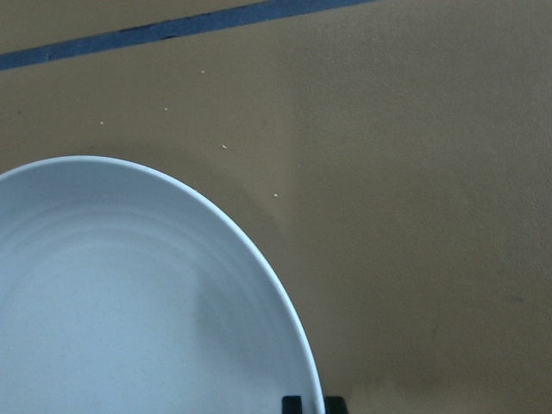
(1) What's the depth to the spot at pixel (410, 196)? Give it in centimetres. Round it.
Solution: approx. 17 cm
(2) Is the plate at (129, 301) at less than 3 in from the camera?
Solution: no
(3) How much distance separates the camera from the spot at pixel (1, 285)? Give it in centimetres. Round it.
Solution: approx. 21 cm
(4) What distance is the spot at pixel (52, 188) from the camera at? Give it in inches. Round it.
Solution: approx. 7 in
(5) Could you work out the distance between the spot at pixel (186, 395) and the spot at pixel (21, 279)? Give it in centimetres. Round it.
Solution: approx. 11 cm
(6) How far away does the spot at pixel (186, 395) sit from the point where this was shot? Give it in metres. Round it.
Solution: approx. 0.18 m
